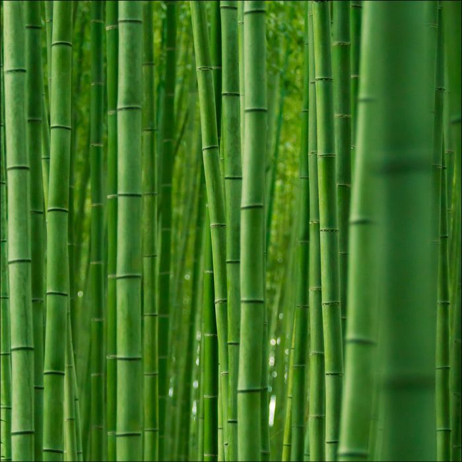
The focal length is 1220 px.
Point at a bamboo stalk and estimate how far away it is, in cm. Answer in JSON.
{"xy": [129, 232], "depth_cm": 487.9}
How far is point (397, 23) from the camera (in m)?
3.814
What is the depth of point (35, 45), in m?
5.667
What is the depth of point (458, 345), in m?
7.119
